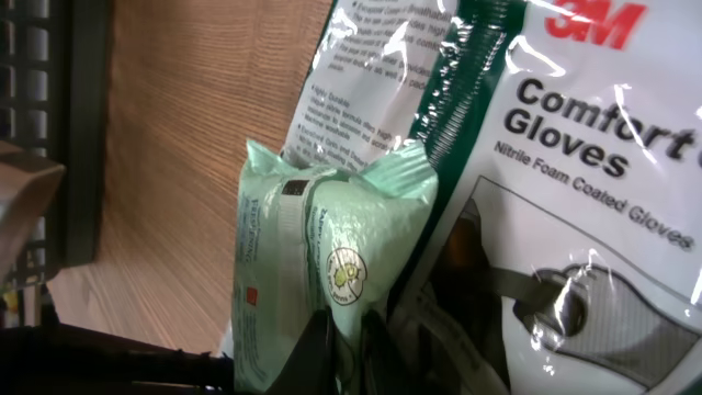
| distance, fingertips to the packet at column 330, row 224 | 3 cm |
